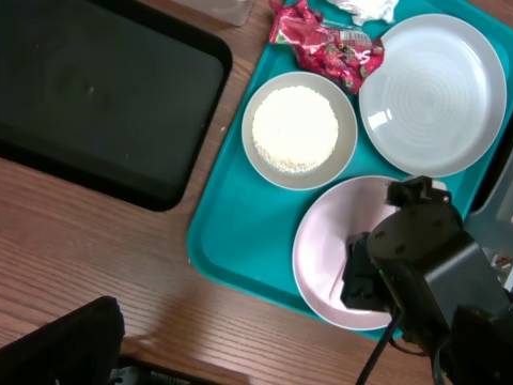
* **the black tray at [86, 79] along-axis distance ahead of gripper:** 30.8 centimetres
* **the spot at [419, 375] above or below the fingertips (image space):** below
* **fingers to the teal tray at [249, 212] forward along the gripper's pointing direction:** 28.1 centimetres
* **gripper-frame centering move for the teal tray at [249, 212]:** left 4.4 centimetres, then down 12.4 centimetres
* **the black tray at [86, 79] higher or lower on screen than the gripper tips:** higher
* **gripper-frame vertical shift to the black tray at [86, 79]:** up 2.0 centimetres
